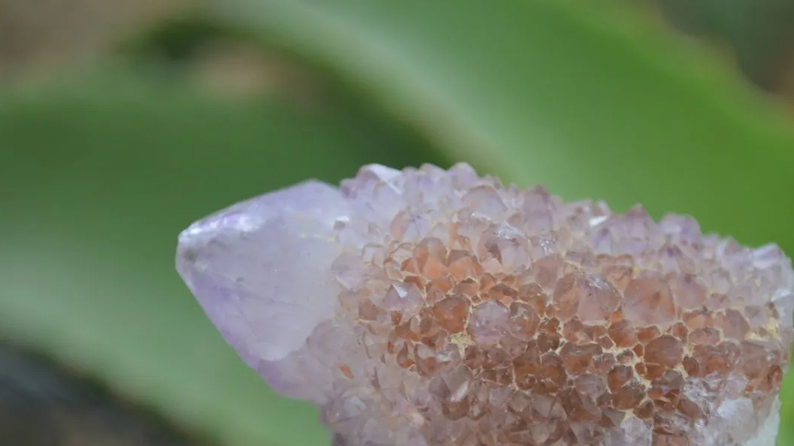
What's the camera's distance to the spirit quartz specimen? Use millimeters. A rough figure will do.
125
